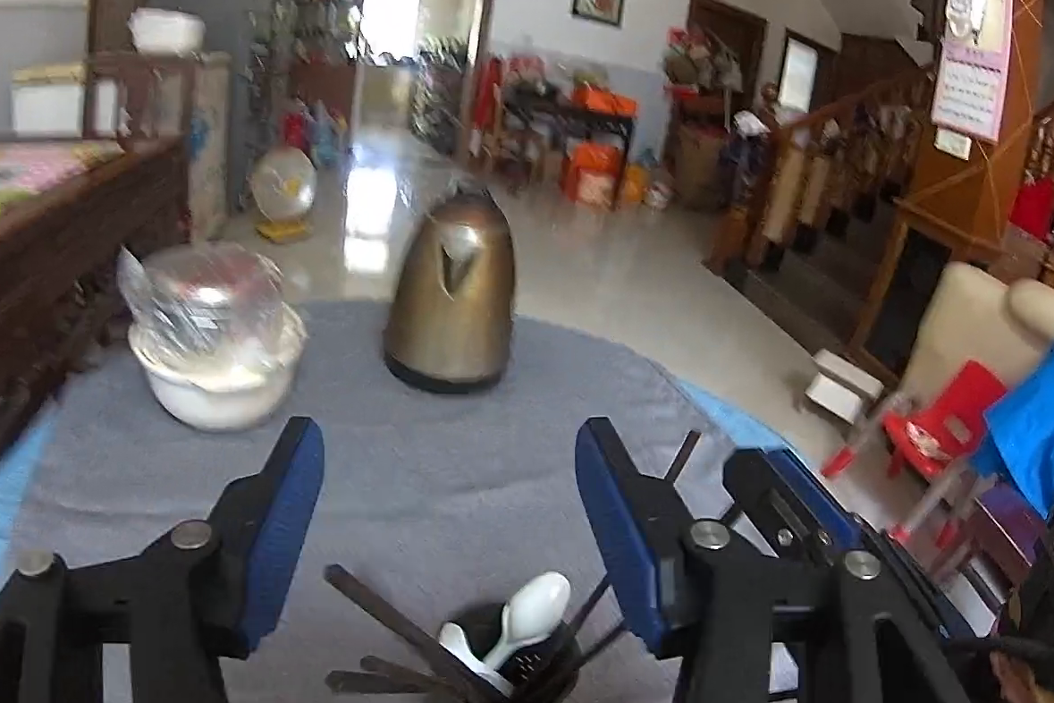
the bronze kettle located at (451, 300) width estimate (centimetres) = 14.0
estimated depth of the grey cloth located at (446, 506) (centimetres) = 48.3
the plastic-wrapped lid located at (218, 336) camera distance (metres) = 0.479
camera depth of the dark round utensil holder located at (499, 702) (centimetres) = 23.2
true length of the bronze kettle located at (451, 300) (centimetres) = 23.5
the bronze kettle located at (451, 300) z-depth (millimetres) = 609
